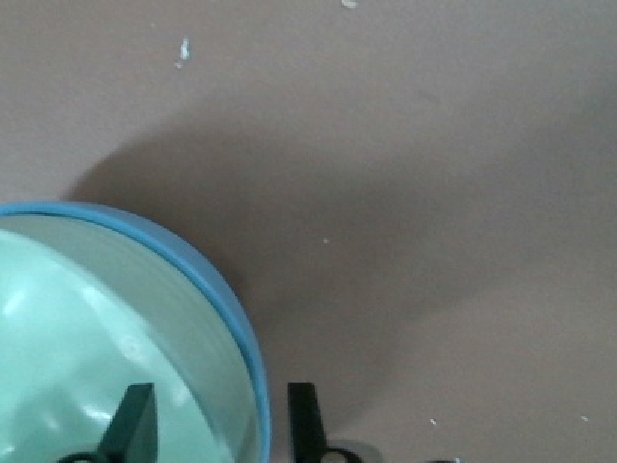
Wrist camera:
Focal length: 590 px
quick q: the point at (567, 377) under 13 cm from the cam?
no
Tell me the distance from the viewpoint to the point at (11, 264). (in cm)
19.8 cm.
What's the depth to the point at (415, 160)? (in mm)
About 206 mm.
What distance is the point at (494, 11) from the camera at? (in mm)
The depth is 192 mm.
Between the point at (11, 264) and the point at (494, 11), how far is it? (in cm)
It's about 18.5 cm.
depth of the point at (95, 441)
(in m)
0.220 m.
